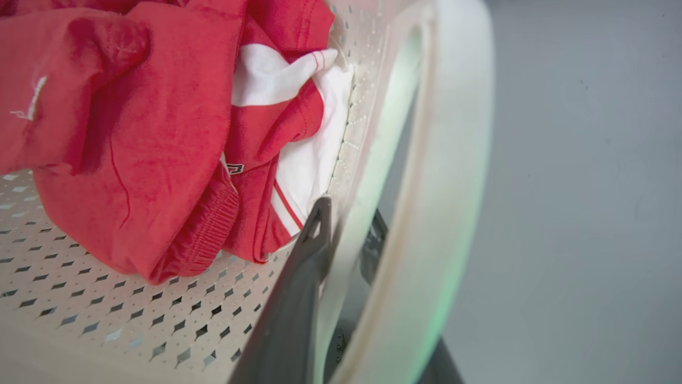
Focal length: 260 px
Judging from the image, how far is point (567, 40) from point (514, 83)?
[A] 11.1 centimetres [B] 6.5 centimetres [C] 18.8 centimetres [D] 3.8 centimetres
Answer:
A
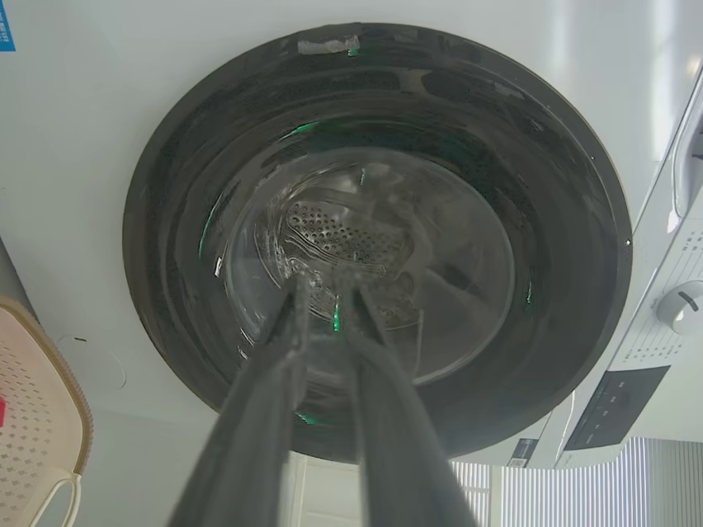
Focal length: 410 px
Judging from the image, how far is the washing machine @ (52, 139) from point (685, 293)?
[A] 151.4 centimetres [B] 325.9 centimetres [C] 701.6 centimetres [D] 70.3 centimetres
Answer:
D
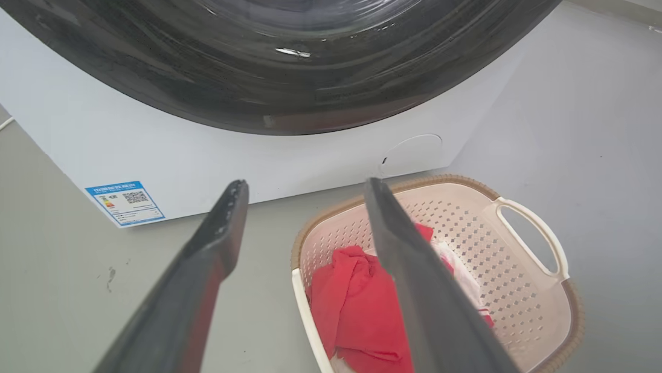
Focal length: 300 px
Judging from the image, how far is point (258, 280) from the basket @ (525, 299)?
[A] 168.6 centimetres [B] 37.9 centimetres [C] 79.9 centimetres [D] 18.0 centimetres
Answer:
B
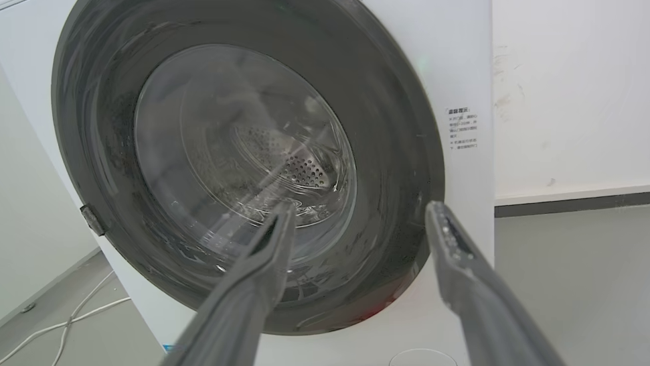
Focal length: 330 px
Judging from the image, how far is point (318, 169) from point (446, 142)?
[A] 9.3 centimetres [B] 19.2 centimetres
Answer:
B
